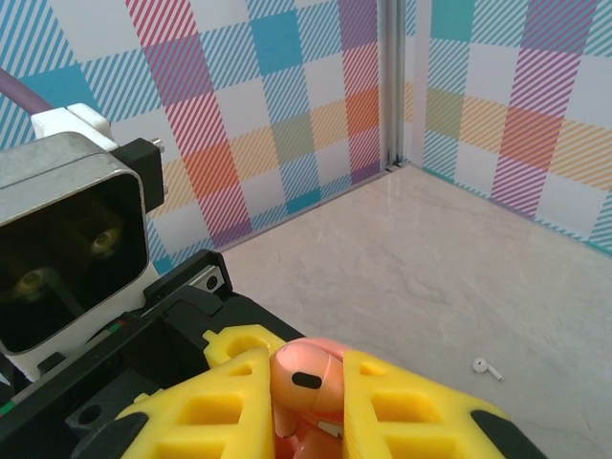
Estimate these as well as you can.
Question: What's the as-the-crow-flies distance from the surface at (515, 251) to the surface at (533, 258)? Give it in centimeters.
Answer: ~2.6 centimeters.

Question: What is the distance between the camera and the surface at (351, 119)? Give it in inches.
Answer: ~31.2 inches.

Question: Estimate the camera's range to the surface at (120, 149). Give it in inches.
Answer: ~4.2 inches.

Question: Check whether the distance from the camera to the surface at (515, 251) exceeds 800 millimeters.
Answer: No.

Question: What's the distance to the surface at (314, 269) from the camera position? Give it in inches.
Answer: ~23.9 inches.

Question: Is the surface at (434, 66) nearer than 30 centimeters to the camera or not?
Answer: No.

